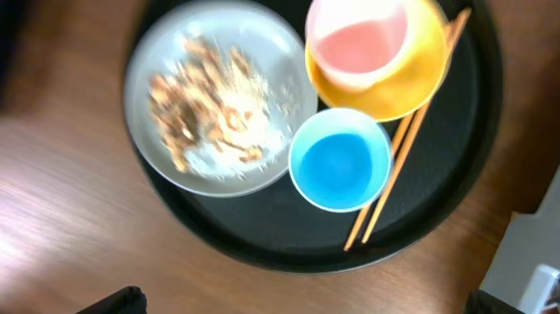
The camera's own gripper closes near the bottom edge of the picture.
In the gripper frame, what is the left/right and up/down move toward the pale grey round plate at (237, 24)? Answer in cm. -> 6.7 centimetres to the left, 7.9 centimetres up
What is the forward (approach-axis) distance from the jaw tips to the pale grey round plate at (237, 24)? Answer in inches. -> around 11.7 inches
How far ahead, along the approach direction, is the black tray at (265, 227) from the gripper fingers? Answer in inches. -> around 8.7 inches
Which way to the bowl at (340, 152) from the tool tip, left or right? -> right
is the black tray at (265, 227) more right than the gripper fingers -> no
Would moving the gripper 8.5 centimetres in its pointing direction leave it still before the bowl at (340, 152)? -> yes
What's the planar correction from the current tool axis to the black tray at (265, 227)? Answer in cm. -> 3.9 centimetres to the left, 11.2 centimetres down
